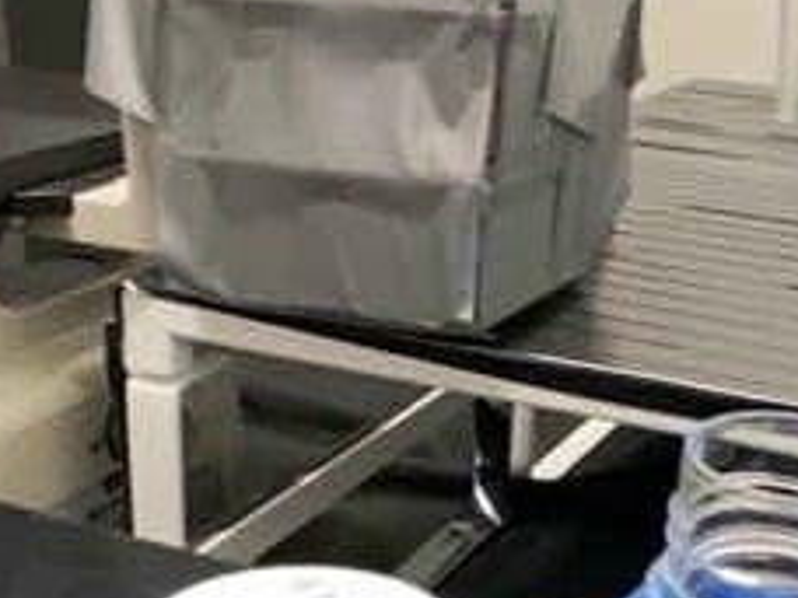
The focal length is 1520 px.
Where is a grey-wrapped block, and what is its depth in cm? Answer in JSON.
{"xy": [369, 5], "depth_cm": 33.1}
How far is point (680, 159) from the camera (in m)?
0.598
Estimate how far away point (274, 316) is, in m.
0.373
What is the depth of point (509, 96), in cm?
33.3
